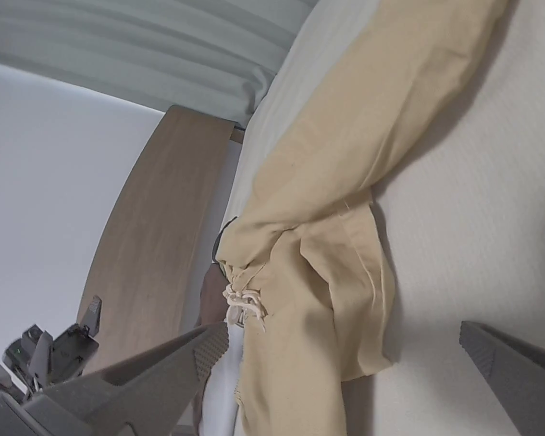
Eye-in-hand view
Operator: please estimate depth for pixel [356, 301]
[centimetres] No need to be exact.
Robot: Pixel [356, 301] sits about 11 cm away.
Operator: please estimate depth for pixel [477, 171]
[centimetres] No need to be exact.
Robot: Pixel [477, 171] sits about 8 cm away.
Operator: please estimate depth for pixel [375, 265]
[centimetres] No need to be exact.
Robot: Pixel [375, 265] sits about 12 cm away.
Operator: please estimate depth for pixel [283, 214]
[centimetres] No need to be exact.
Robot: Pixel [283, 214] sits about 18 cm away.
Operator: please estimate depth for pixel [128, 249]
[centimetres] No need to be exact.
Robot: Pixel [128, 249] sits about 98 cm away.
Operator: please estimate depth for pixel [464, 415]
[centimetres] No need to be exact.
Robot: Pixel [464, 415] sits about 6 cm away.
